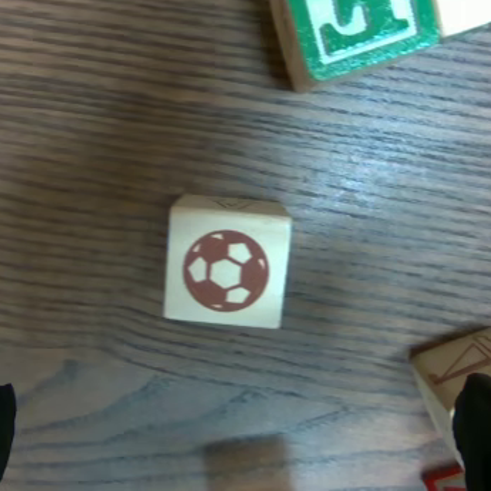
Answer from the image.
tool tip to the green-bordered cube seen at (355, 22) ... 87mm
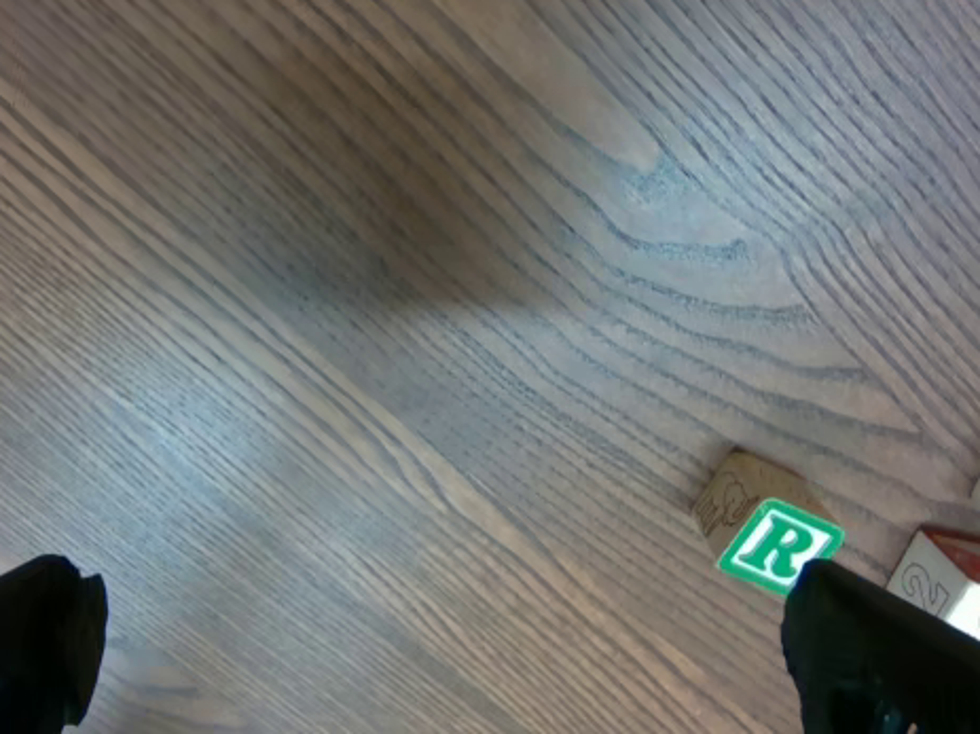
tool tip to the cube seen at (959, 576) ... 221mm
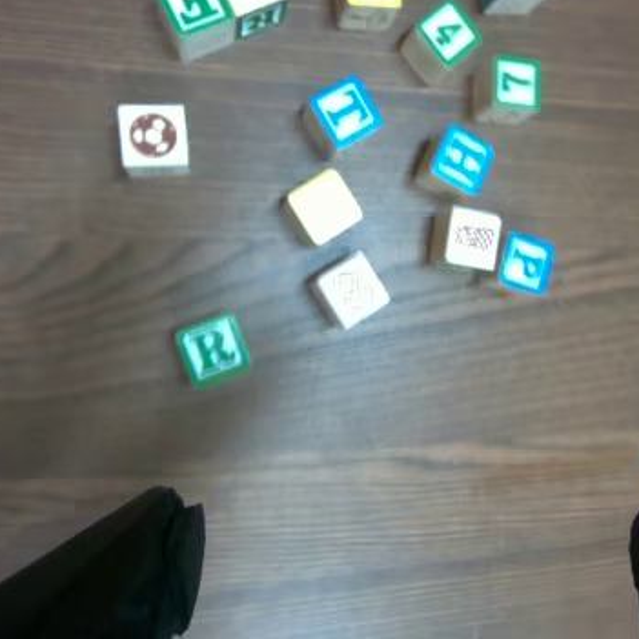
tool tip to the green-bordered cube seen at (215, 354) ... 218mm
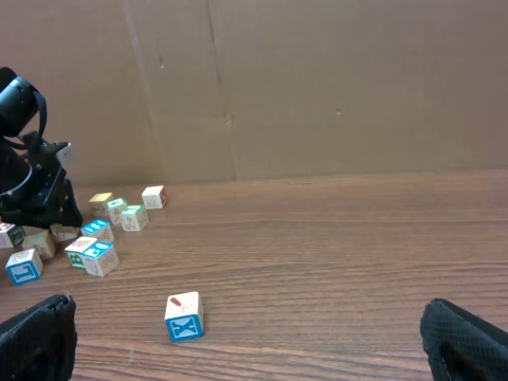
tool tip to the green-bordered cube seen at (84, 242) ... 429mm
